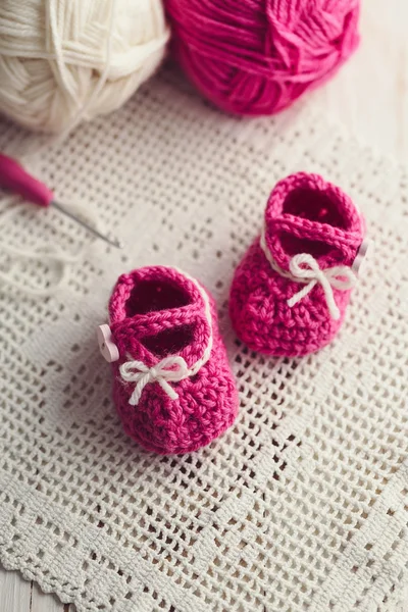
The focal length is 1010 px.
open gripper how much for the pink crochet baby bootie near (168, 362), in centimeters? 5.3 cm wide.
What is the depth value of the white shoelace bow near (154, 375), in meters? The depth is 0.467 m.
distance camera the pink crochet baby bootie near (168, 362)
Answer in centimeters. It's roughly 46.6 cm from the lens.
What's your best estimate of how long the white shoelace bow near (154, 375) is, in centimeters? It measures roughly 3.1 cm.
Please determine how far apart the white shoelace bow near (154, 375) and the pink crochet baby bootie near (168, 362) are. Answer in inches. My estimate is 0.4 in.
